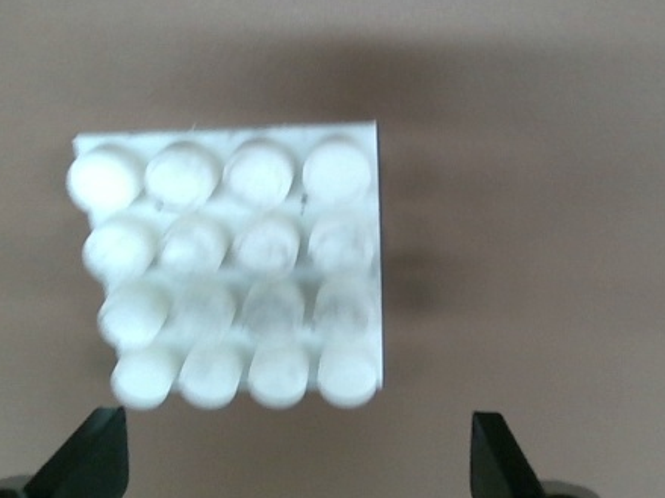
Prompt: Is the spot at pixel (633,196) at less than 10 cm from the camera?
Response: No

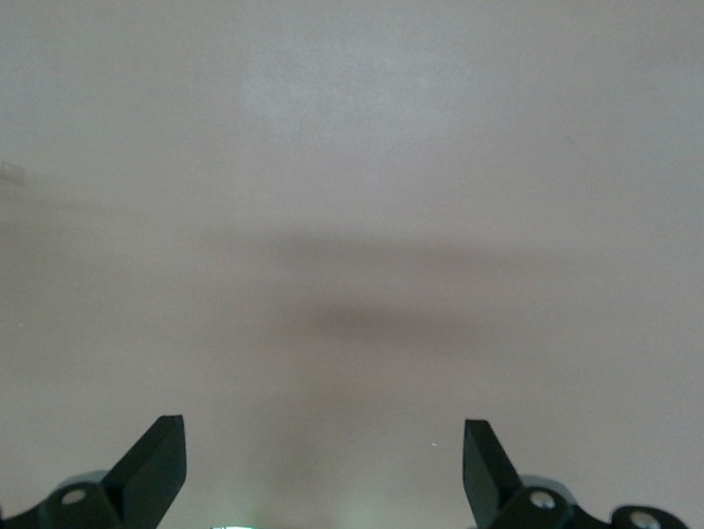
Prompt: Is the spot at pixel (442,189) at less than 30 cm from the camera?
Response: No

